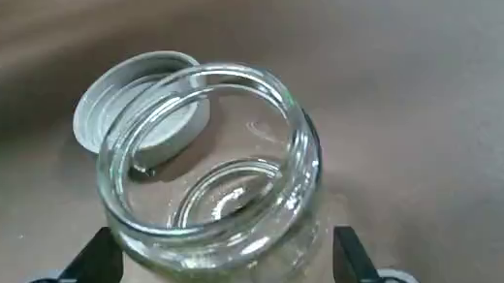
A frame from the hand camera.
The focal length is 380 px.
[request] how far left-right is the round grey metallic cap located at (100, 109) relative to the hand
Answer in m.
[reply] About 0.091 m left.
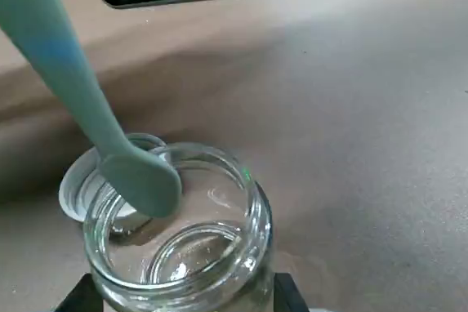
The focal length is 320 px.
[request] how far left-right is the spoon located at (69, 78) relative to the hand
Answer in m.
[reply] About 0.041 m left.
